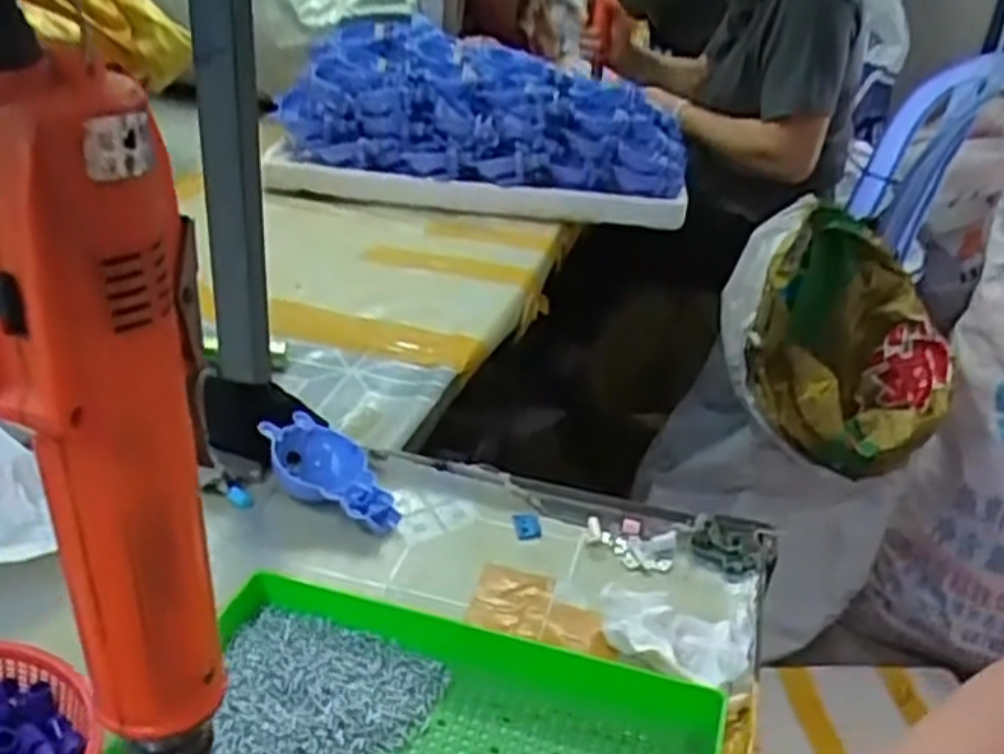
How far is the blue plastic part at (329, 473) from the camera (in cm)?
59.7
